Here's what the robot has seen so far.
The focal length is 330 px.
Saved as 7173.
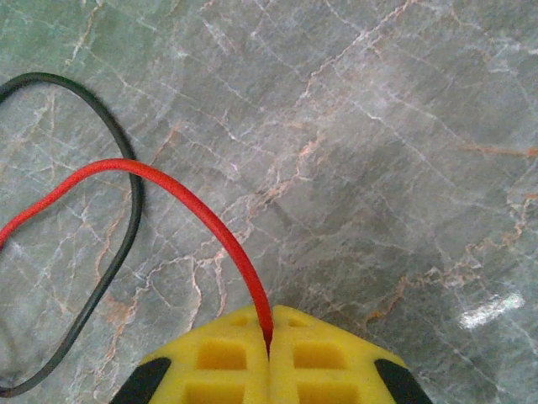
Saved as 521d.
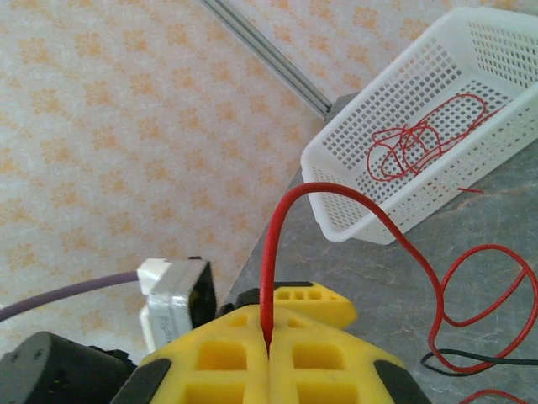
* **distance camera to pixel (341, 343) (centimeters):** 7
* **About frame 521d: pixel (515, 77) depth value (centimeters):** 45
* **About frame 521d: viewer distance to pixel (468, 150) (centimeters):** 36
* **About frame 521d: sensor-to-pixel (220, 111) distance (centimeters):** 81
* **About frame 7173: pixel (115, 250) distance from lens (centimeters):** 11
